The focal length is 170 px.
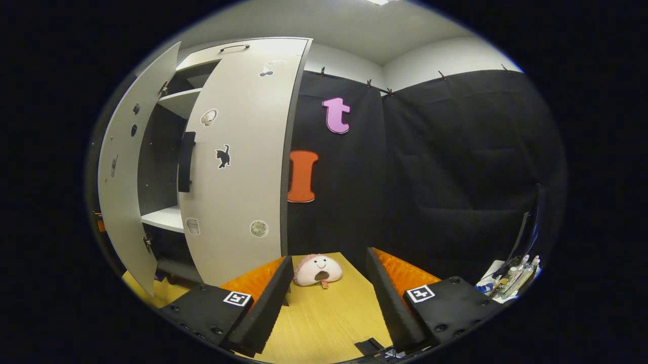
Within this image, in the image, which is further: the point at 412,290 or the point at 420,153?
the point at 420,153

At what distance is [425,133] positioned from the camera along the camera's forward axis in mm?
791

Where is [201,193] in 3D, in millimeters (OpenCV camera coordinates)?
(-267, 18, 276)

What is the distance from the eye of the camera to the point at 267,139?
329mm

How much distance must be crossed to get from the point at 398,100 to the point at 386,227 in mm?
1044

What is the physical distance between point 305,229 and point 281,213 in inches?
22.57

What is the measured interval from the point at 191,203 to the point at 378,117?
1.188m

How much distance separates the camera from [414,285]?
69mm

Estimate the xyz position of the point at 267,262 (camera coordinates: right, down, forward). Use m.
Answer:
(-0.144, 0.218, 0.349)

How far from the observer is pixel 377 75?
142.5cm

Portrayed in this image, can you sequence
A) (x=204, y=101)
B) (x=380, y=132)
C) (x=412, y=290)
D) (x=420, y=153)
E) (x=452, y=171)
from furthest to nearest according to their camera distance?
(x=380, y=132)
(x=420, y=153)
(x=452, y=171)
(x=204, y=101)
(x=412, y=290)

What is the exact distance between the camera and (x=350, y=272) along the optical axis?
690 mm

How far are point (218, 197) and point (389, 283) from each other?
34.7cm

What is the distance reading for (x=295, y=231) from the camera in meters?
0.876

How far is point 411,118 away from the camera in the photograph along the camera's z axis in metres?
0.865

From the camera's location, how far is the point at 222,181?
0.970ft

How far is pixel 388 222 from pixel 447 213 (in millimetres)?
418

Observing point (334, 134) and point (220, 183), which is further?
point (334, 134)

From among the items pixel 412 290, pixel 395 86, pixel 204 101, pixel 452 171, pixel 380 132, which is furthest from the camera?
pixel 395 86

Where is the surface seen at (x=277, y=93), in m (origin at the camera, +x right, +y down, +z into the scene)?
(-0.117, -0.260, 0.326)

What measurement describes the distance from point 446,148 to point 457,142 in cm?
8.5

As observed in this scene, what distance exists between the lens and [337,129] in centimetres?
93.6

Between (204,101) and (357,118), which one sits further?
(357,118)
